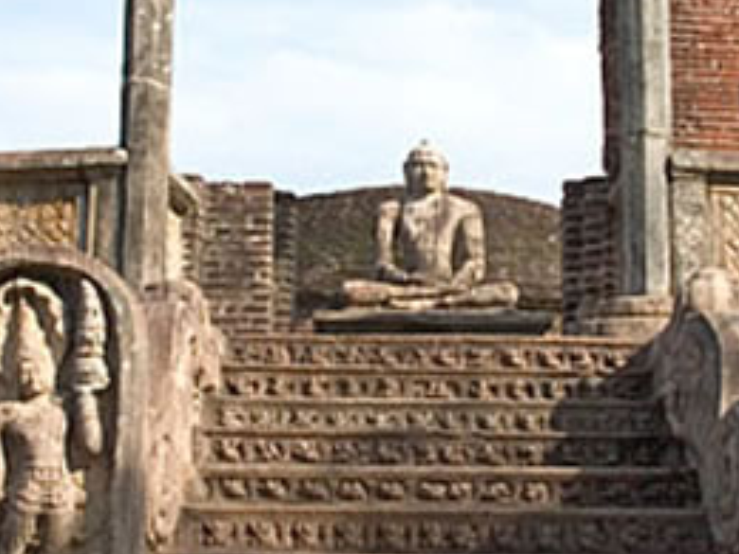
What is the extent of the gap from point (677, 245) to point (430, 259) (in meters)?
4.22

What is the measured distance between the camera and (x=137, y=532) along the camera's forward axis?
20.8 ft

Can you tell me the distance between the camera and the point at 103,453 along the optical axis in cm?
635

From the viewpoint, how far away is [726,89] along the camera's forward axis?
13.6 metres

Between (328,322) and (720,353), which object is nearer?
(720,353)

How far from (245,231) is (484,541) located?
10.0 m

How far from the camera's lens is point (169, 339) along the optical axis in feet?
24.6

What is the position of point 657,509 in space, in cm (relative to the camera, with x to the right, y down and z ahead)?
(121, 98, 730)

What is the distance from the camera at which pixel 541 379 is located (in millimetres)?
8429

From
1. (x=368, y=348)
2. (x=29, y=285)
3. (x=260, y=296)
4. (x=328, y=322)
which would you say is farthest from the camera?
(x=260, y=296)

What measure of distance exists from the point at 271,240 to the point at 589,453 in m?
9.40

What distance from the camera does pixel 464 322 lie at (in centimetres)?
1219

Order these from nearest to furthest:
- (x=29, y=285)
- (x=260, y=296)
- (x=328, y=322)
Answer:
(x=29, y=285) → (x=328, y=322) → (x=260, y=296)

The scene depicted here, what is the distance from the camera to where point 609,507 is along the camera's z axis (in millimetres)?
7457

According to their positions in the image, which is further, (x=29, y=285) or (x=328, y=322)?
(x=328, y=322)

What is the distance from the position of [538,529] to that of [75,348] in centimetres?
207

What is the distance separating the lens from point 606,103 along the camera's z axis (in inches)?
538

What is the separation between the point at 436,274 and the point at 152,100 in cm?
428

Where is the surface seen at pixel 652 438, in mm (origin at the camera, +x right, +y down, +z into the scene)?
(1284, 734, 7898)

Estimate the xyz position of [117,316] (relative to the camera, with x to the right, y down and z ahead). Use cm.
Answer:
(-93, 15, 640)

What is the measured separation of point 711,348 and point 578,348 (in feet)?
5.08

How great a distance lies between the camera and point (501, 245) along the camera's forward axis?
70.6 ft
